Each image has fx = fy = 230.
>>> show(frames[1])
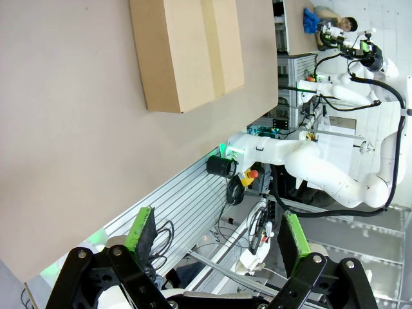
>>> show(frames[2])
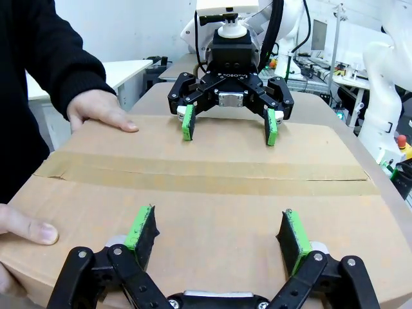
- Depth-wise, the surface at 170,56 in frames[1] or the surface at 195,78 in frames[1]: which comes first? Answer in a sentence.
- I'd say the surface at 170,56 in frames[1].
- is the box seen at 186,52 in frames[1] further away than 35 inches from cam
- No.
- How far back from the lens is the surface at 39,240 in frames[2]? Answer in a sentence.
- The camera is 5.0 inches from the surface at 39,240 in frames[2].
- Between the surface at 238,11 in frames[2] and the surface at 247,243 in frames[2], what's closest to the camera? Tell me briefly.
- Should be the surface at 247,243 in frames[2].
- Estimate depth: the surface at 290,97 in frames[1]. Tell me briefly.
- 73.9 inches.
